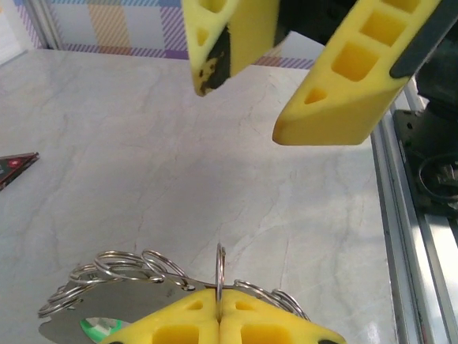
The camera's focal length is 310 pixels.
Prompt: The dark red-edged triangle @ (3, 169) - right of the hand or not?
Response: no

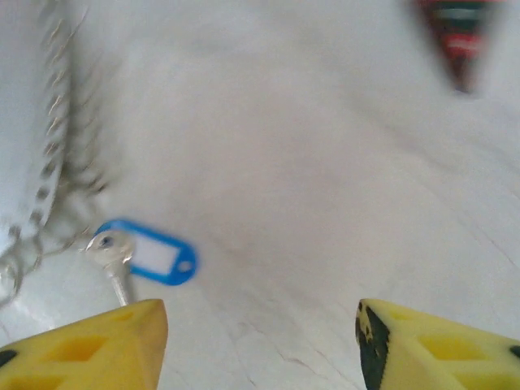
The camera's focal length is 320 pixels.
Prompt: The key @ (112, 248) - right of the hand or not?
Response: no

